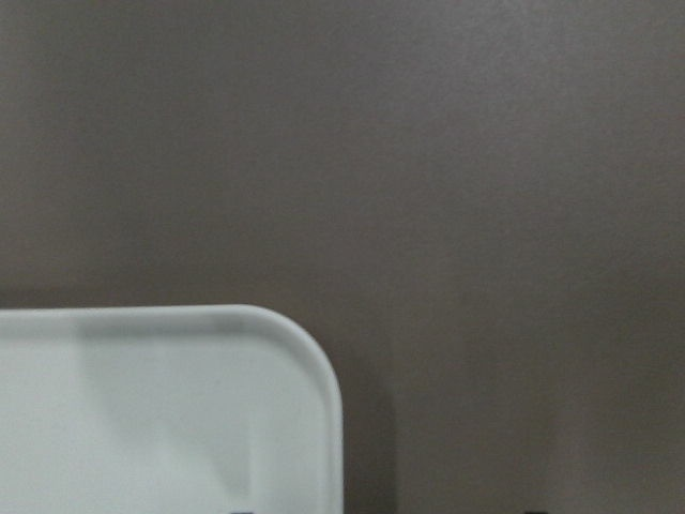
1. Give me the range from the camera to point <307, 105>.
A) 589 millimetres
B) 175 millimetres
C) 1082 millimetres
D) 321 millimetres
B
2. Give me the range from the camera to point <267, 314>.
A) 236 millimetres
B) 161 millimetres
B
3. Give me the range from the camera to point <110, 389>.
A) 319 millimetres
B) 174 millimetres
B
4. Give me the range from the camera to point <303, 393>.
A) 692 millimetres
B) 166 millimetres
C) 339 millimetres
B
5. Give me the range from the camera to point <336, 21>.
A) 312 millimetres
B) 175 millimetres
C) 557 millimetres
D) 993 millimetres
B
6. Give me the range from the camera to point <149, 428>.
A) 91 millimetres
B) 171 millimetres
B
